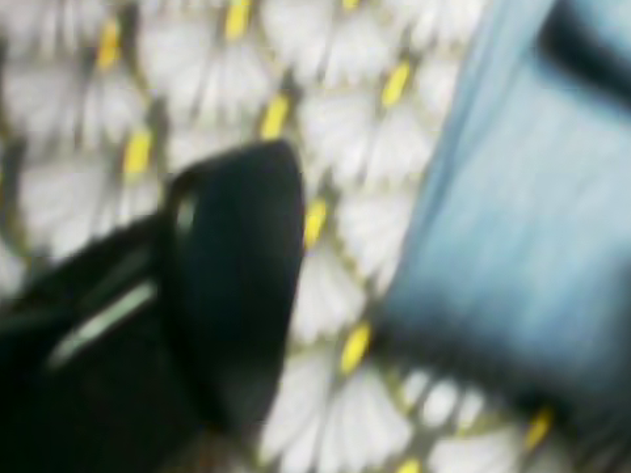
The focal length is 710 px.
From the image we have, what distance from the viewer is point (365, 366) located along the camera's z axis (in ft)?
0.461

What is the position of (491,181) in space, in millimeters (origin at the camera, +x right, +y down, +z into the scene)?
(38, -12, 150)

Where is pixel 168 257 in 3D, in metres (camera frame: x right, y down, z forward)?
(-0.014, 0.002, 0.081)

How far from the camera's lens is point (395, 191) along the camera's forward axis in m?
0.153

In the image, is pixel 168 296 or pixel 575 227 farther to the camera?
pixel 575 227

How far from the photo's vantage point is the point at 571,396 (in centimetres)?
13.2

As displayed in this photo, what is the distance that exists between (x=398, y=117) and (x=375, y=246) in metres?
0.031

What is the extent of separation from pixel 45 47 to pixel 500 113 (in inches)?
3.90

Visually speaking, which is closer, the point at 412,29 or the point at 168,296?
the point at 168,296

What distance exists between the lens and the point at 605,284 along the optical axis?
138 mm

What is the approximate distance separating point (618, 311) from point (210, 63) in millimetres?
104

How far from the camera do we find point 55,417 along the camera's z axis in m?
0.070

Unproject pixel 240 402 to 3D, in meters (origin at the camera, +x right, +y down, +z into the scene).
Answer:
(-0.008, 0.020, 0.090)

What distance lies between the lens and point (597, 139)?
0.494 ft

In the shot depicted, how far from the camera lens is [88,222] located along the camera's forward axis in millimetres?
158

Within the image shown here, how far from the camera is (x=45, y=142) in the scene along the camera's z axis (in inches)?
6.50

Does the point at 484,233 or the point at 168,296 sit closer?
the point at 168,296

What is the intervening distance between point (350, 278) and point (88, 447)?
7.9cm

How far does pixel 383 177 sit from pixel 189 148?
4.1 centimetres

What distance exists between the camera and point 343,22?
6.63 inches

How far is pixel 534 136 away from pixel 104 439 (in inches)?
4.35
